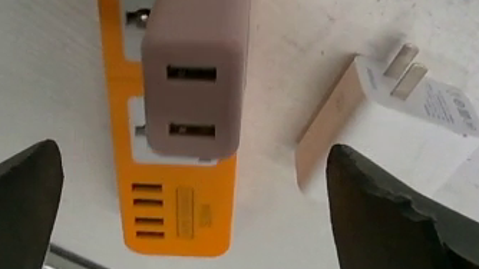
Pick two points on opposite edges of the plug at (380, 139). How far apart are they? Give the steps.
True size ≈ 5.9 cm
Edge pixels: (330, 93), (436, 191)
Size in the image = √((436 - 330)² + (191 - 93)²) = 144 px
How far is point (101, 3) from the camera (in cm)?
18.1
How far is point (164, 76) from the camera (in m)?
0.141
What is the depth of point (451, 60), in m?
0.226
